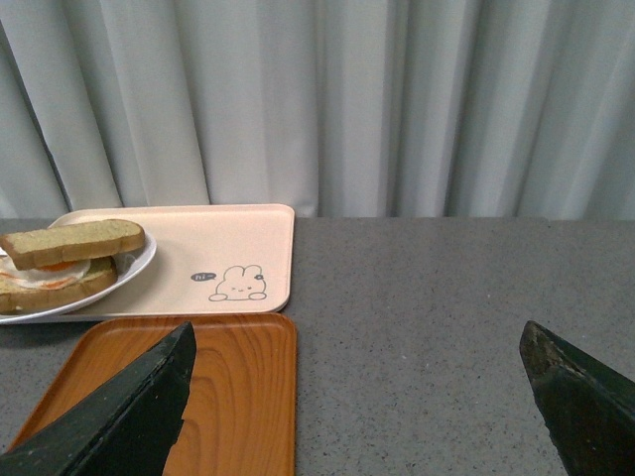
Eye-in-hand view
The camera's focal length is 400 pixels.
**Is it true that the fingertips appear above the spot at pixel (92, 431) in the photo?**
Yes.

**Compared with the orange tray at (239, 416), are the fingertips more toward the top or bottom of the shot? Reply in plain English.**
The fingertips are closer to the top edge than the orange tray at (239, 416).

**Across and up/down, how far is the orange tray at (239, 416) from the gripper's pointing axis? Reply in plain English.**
To line the gripper up with the orange tray at (239, 416) in its own frame, it should move 0.075 m to the left and 0.225 m down.

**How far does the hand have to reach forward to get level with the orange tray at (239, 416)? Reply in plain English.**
The forward distance from the fingertips along the gripper's axis to the orange tray at (239, 416) is 0.139 m.

